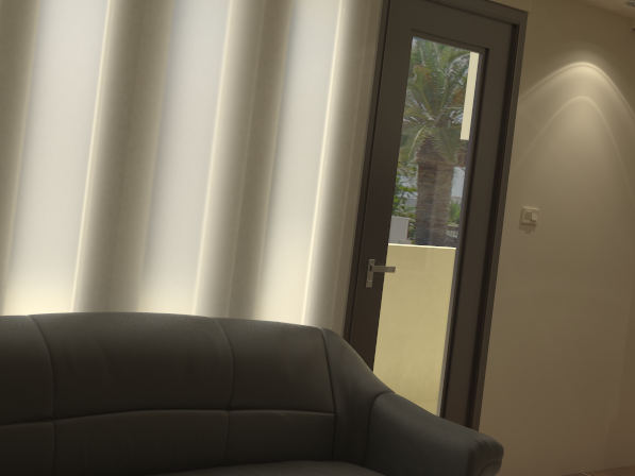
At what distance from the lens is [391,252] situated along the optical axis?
4.54m

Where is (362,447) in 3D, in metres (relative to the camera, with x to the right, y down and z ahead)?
(0.17, 0.81, 3.75)

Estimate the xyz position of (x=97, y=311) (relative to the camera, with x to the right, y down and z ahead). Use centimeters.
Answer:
(-83, 28, 352)

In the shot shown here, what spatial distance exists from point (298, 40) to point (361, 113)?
1.55 ft

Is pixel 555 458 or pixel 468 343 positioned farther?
pixel 555 458

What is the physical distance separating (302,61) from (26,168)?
4.26ft

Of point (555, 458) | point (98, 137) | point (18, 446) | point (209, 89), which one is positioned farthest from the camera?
point (555, 458)

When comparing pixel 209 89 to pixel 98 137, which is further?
pixel 209 89

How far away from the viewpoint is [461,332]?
4863 millimetres

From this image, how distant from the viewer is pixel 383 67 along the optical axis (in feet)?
14.1

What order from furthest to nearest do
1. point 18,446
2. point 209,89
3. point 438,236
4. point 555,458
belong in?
1. point 555,458
2. point 438,236
3. point 209,89
4. point 18,446

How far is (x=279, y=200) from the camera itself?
3.99 meters

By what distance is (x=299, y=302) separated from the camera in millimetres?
4127

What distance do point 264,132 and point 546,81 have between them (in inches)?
72.8

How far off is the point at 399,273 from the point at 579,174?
1354 mm

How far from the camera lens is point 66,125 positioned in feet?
11.0

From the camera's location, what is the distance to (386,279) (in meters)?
4.54

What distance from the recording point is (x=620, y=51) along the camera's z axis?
212 inches

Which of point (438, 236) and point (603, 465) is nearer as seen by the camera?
point (438, 236)

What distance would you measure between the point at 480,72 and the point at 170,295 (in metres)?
2.03

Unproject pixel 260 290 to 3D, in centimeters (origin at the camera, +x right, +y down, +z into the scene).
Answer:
(-24, 22, 399)

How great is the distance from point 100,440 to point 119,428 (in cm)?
8

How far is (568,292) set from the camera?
5.34 metres
